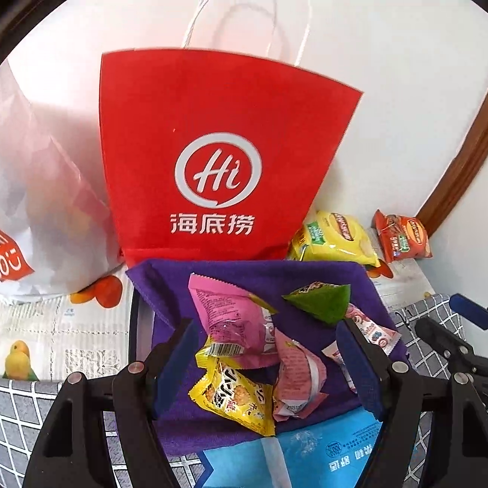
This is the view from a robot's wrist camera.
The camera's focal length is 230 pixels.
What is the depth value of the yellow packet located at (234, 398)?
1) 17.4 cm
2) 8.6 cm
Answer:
1
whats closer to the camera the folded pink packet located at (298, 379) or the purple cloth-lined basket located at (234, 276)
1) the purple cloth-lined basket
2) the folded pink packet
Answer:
2
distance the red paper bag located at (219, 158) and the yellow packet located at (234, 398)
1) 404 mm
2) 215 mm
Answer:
2
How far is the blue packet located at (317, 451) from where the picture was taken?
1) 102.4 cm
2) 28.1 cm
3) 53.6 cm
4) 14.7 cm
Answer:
4
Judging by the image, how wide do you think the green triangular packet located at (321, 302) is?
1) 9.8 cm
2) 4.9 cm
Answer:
2
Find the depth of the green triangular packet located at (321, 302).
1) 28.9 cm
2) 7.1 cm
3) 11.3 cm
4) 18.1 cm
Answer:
1
